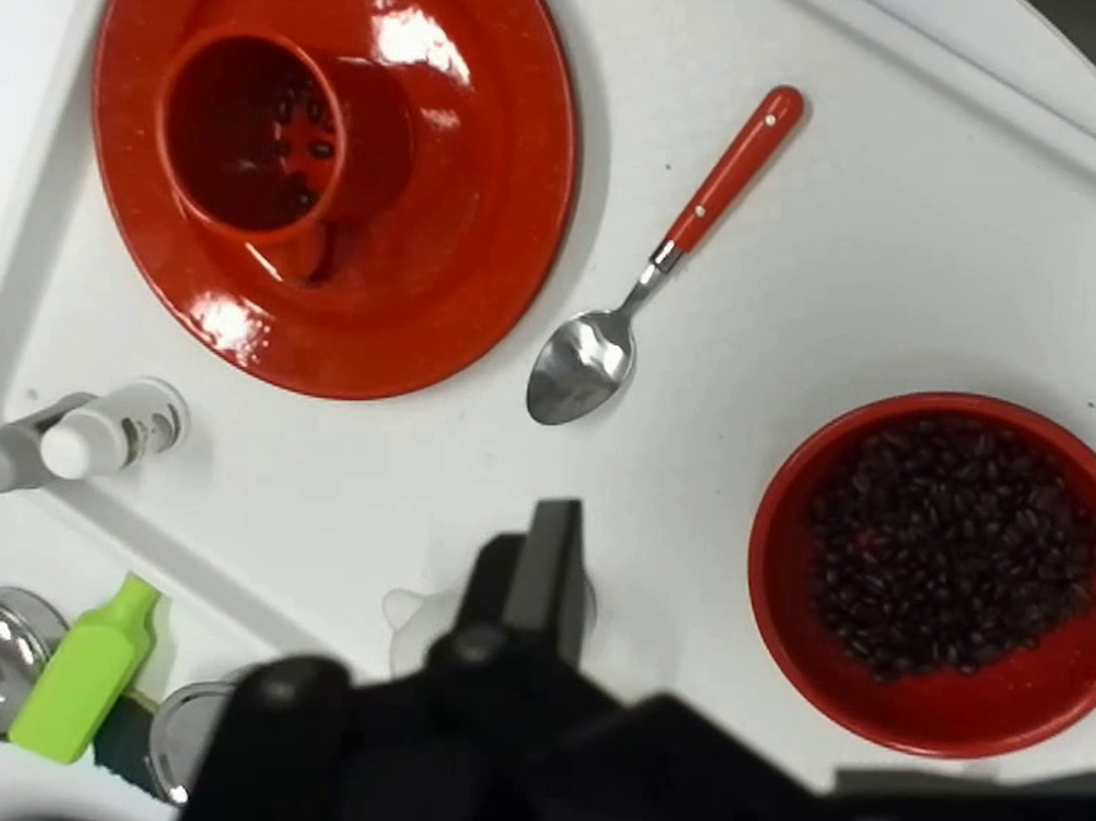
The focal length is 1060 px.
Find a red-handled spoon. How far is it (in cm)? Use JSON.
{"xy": [654, 272], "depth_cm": 49.9}
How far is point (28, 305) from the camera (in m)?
0.598
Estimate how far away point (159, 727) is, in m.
0.625
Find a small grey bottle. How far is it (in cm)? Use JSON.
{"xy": [10, 458], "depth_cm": 55.0}
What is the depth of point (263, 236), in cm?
46.2
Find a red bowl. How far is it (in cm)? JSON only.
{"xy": [970, 714], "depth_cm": 47.1}
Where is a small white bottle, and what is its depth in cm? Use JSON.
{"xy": [113, 431], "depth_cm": 54.8}
